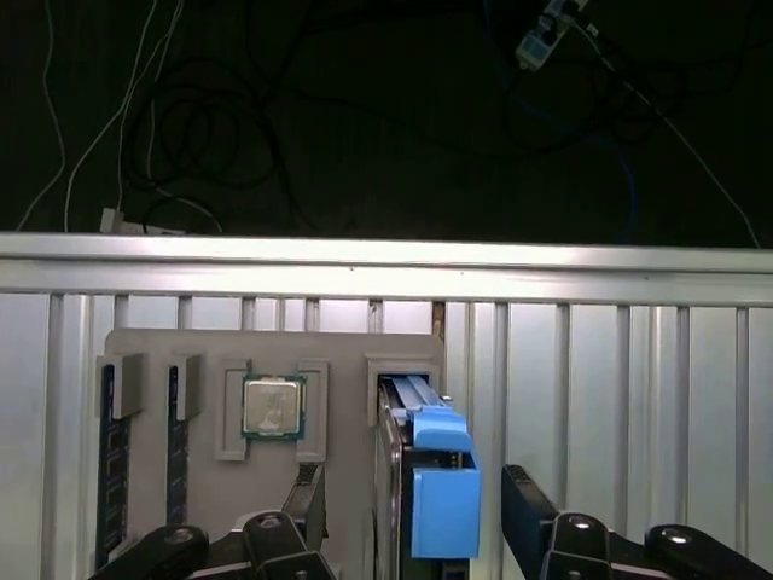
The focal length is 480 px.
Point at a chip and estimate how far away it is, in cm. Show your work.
Location: (272, 405)
Endpoints: (272, 438), (274, 375)
Apparent span = √((274 - 272)² + (438 - 375)²) = 63 px
Physical span ≈ 3.7 cm
Depth = focal length · physical span / apparent span = 480 · 3.7 / 63 = 28.2 cm
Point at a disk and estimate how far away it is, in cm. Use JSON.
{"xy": [440, 494], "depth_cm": 14.0}
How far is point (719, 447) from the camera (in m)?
0.305
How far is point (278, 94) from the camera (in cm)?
113.1
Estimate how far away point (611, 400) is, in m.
0.304
